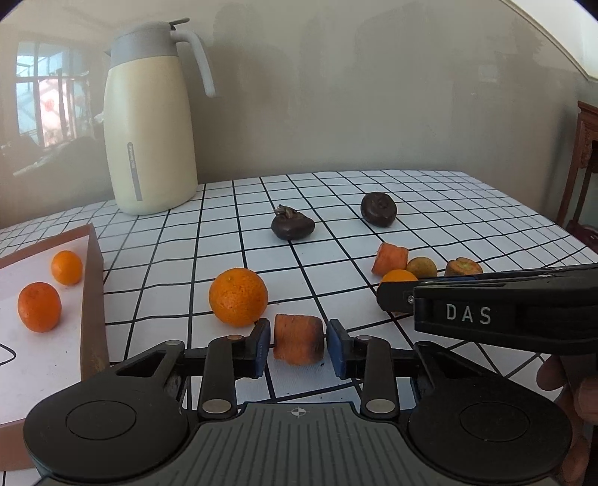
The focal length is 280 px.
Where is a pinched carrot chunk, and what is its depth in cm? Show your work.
Position in the image: (298, 338)
Endpoints: (298, 365), (300, 314)
Apparent span = √((300 − 298)² + (365 − 314)²) = 51 px
True span ≈ 2.6 cm
Distance from the camera = focal length × true span / apparent span = 280 × 2.6 / 51 = 14.3 cm
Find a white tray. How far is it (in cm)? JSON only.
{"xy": [92, 277], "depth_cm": 17.9}
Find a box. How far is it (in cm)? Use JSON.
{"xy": [92, 299], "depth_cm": 15.8}
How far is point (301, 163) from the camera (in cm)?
50.8
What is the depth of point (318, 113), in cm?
46.4
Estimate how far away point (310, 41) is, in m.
0.387
